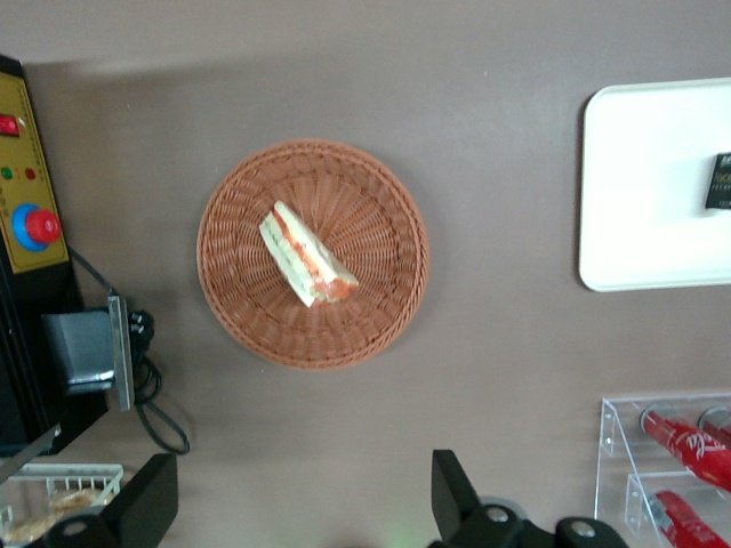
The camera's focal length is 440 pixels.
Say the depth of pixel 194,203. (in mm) 599 millimetres
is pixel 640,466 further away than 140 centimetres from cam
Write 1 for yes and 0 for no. 0
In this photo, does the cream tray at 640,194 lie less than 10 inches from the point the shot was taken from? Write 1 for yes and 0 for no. 0
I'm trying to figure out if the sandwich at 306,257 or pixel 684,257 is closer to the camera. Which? The sandwich at 306,257
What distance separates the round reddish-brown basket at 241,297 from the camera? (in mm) 601 millimetres
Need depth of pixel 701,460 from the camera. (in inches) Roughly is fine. 22 inches
